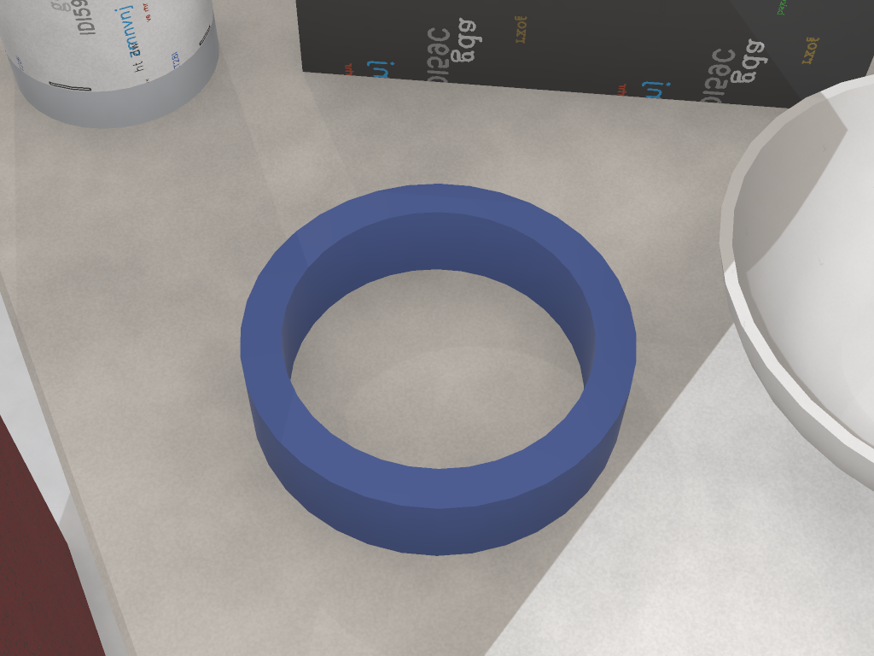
Please tell me the depth of the surface at (591,252) as seen from the camera. Give it in m. Round it.
=> About 0.31 meters.
For this image, determine the depth of the surface at (773,368). Give it in m. Round it.
=> The camera is 0.26 meters from the surface at (773,368).
Distance of the surface at (854,295) from the lens? Give it in m. Round it.
=> 0.33 meters or so.
what depth is the surface at (566,337) at
Give it in m. Round it.
=> Its depth is about 0.33 meters.
